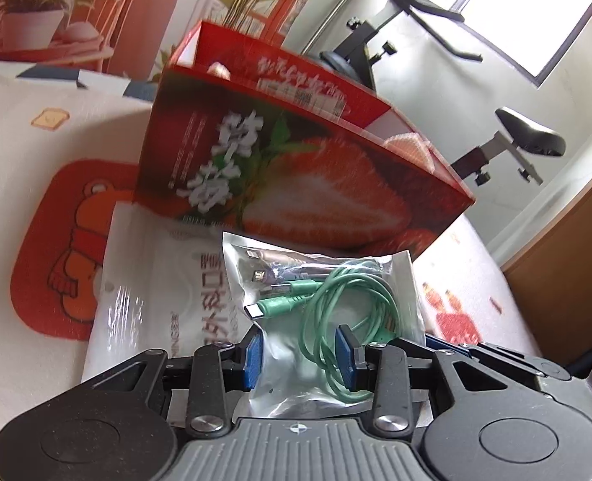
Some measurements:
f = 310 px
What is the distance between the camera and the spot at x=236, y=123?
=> Its depth is about 0.194 metres.
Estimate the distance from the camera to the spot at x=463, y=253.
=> Maybe 0.524 metres.
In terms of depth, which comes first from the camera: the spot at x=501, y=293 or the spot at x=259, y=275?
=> The spot at x=259, y=275 is closer.
